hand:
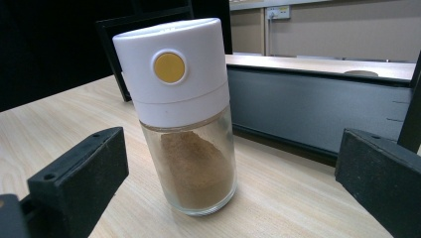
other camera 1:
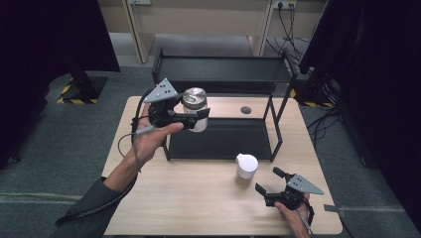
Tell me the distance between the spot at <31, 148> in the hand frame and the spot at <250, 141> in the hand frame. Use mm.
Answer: 286
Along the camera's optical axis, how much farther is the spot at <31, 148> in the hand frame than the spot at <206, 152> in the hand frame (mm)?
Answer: 158
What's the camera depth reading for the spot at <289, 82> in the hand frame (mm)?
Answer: 349
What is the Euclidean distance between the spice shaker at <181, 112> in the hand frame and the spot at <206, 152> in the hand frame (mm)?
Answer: 31
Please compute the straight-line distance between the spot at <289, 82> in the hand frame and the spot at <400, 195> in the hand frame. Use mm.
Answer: 306
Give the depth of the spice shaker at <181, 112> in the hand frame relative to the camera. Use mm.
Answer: 110
